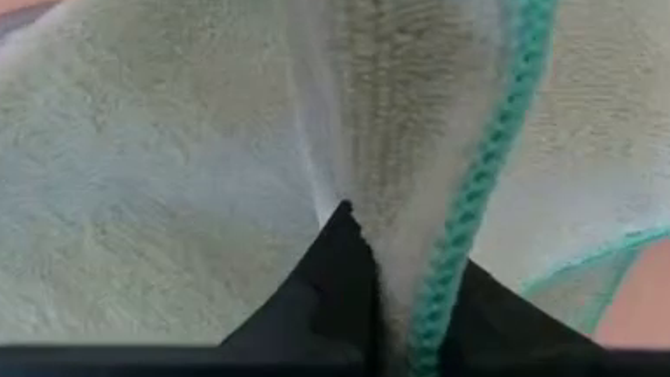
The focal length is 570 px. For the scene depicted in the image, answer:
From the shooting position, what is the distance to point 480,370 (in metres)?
0.055

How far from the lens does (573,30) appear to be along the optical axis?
6.59 inches

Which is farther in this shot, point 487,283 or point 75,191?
point 75,191

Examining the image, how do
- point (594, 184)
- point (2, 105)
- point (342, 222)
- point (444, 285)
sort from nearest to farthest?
point (444, 285) → point (342, 222) → point (2, 105) → point (594, 184)

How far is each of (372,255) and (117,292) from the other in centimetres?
8.8

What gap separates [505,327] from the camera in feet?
0.224

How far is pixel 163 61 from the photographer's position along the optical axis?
14.8 centimetres

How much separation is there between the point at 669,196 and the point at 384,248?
0.131 m

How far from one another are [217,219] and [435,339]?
0.098 meters

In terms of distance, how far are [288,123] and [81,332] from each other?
76 mm

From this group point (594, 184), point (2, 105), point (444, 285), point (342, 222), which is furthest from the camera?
point (594, 184)

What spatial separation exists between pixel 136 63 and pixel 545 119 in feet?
0.379

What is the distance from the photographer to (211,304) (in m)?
0.153

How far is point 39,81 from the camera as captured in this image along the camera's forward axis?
14.1cm

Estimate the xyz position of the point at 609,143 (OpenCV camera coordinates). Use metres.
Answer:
(0.081, -0.013, 0.171)

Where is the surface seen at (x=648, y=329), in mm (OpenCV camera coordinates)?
(99, 44, 188)

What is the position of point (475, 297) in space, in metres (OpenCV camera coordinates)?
(0.018, 0.014, 0.075)

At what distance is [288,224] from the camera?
155mm

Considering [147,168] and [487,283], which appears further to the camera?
[147,168]

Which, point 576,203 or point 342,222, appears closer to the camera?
point 342,222

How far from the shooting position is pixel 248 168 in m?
0.153

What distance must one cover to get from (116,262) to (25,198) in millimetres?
28

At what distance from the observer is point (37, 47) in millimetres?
141
